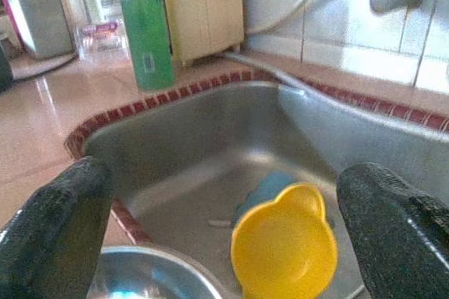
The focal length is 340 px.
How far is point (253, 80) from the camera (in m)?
0.55
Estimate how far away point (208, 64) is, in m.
0.61
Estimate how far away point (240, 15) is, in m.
0.61
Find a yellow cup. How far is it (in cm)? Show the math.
Pixel: (282, 241)
Edges: (234, 269), (335, 238)
Span in pixels = √((335 − 234)² + (269 − 238)²) = 106 px
Real span ≈ 10.5 cm
Distance = focal length × real span ÷ span in pixels = 340 × 10.5 ÷ 106 = 33.7 cm
